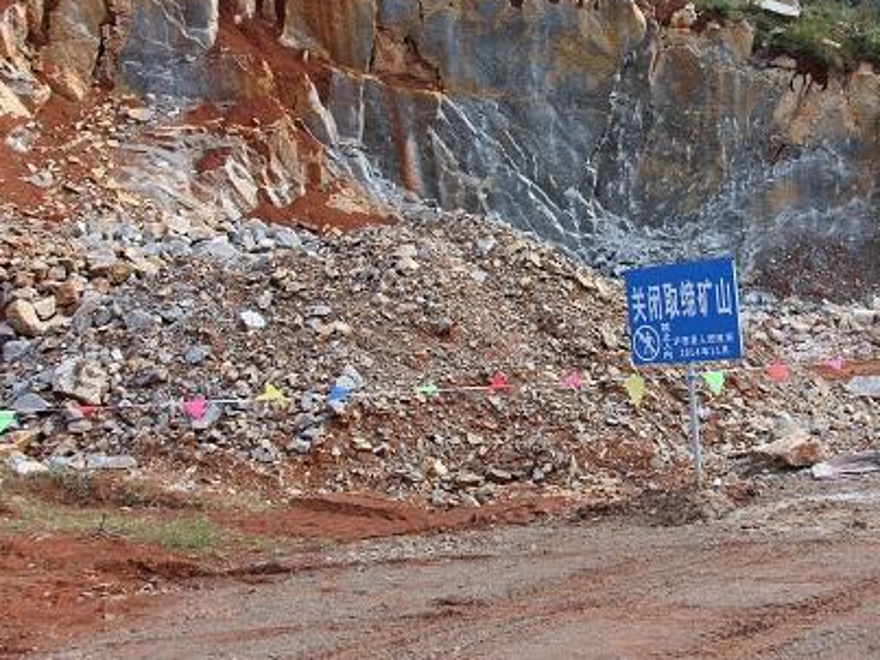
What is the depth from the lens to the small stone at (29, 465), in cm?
945.3
